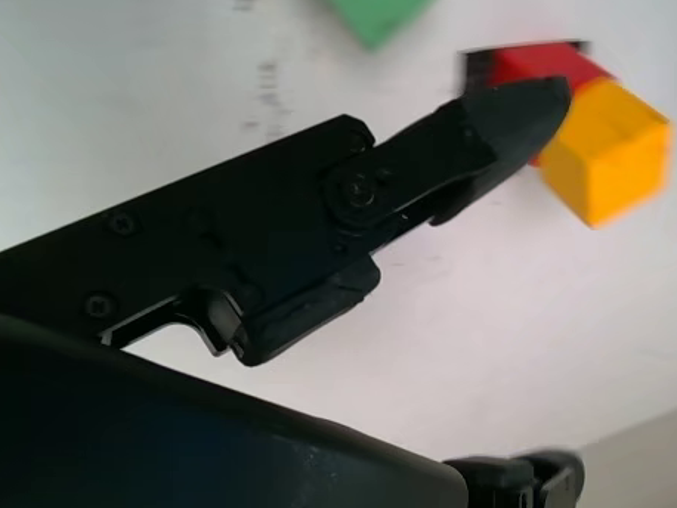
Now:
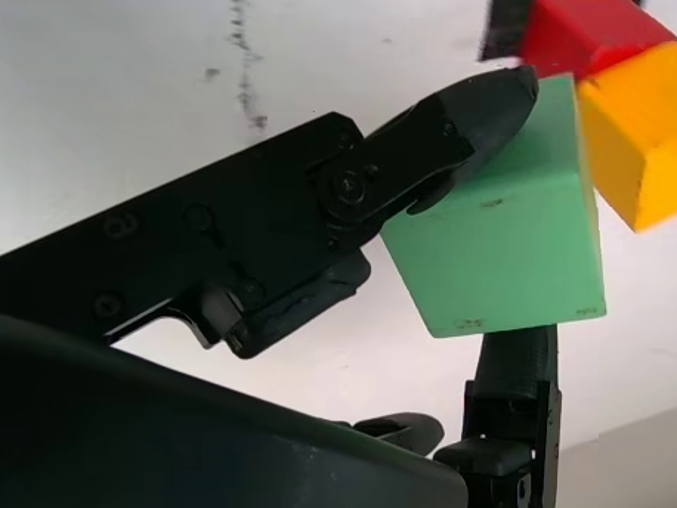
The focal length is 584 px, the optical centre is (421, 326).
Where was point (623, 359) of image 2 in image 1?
[615, 361]
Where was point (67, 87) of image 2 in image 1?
[146, 139]
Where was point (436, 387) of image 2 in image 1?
[444, 389]
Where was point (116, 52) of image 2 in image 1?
[182, 111]
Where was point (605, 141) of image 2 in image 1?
[558, 157]
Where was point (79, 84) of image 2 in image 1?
[154, 136]
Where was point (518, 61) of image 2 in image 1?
hidden
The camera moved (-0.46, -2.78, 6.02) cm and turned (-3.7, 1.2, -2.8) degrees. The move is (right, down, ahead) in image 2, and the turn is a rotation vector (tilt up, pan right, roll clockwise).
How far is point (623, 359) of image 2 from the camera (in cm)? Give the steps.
In image 1: (615, 361)
Lens distortion: small
With the camera's turn undone = (615, 361) rotated by (3.7, -1.2, 2.8) degrees = (600, 332)
Shift in y = 332 - 359 = -27 px
Pixels from centre = 332 - 326 = 6 px
Depth = (focal length * move down - pixels from centre * move ahead) / shift = (584 * (-2.78) - 6 * 6.02) / (-27) = (-1623.52 - 36.12) / (-27) = -1659.64 / (-27) = 61.5 cm
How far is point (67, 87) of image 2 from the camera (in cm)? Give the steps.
In image 1: (146, 139)
Lens distortion: small
With the camera's turn undone = (146, 139) rotated by (3.7, -1.2, 2.8) degrees = (135, 80)
Shift in x = 135 - 67 = 68 px
Pixels from centre = 135 - 421 = -286 px
Depth = (focal length * move right - pixels from centre * move ahead) / shift = (584 * (-0.46) - (-286) * 6.02) / 68 = (-268.64 - (-1721.72)) / 68 = 1453.08 / 68 = 21.4 cm
